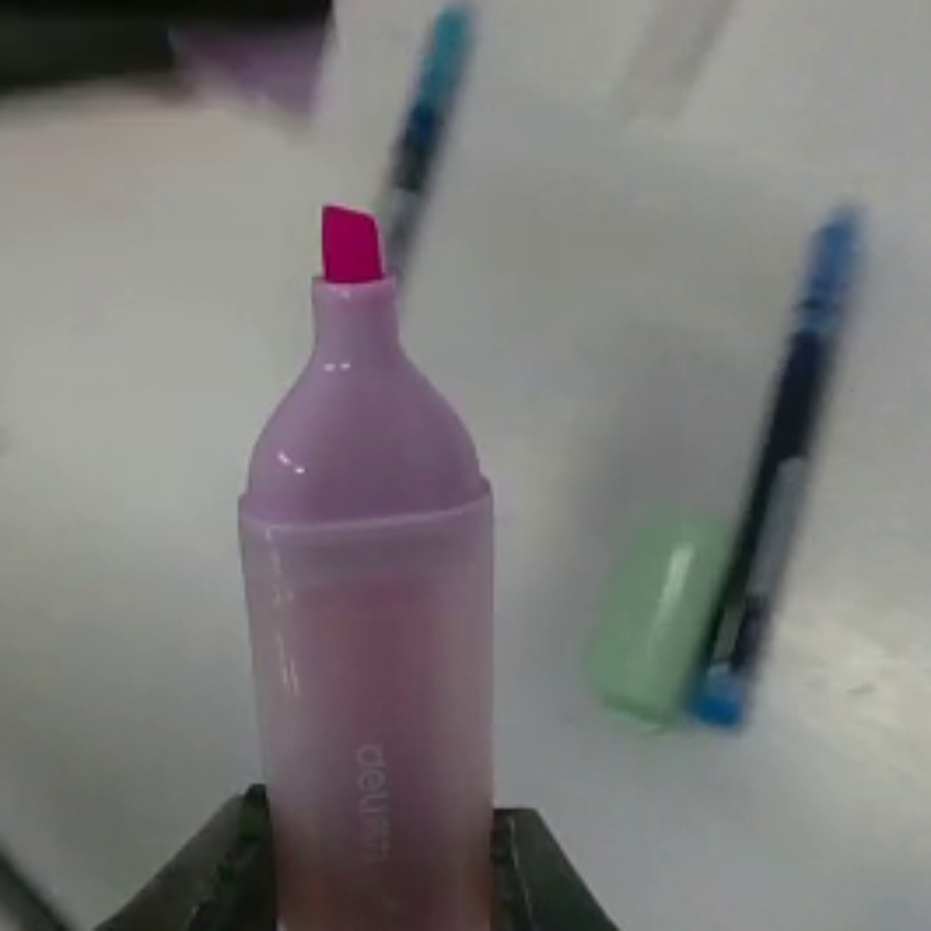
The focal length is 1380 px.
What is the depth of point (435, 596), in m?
0.13
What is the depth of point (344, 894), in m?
0.14
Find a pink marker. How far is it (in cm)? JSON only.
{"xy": [372, 495], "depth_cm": 12.2}
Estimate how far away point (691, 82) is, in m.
0.32
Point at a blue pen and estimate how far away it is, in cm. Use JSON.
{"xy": [782, 467], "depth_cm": 28.8}
